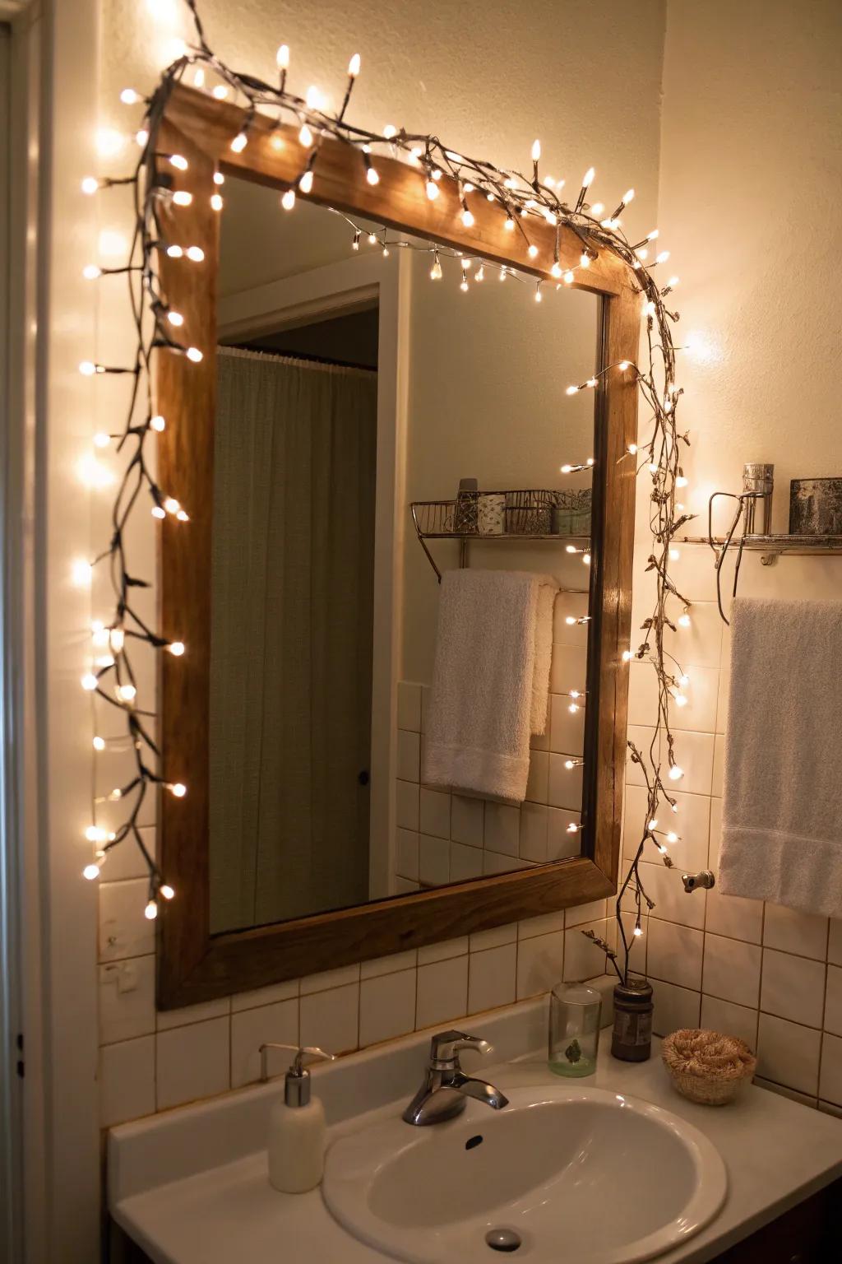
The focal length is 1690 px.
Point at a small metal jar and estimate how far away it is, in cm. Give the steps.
Pixel: (632, 1020)
Edge pixels: (630, 1061), (634, 978)
Apparent size = √((634 - 630)² + (1061 - 978)²) = 83 px
Physical size ≈ 10.5 cm
Depth = focal length · physical size / apparent size = 1690 · 10.5 / 83 = 213.8 cm
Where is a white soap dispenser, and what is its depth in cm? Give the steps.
Pixel: (296, 1125)
Edge pixels: (293, 1044), (296, 1192)
Apparent size = √((296 - 293)² + (1192 - 1044)²) = 148 px
Physical size ≈ 15.9 cm
Depth = focal length · physical size / apparent size = 1690 · 15.9 / 148 = 181.6 cm
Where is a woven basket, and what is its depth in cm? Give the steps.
Pixel: (707, 1065)
Edge pixels: (660, 1049), (750, 1078)
Apparent size = √((750 - 660)² + (1078 - 1049)²) = 95 px
Physical size ≈ 11.5 cm
Depth = focal length · physical size / apparent size = 1690 · 11.5 / 95 = 204.6 cm
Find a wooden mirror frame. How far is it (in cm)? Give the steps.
Pixel: (188, 565)
Edge pixels: (353, 148), (365, 957)
Apparent size = √((365 - 353)² + (957 - 148)²) = 809 px
Physical size ≈ 90.6 cm
Depth = focal length · physical size / apparent size = 1690 · 90.6 / 809 = 189.3 cm
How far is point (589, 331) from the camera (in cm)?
219.5
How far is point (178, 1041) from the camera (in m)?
1.845
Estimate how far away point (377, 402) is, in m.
1.980
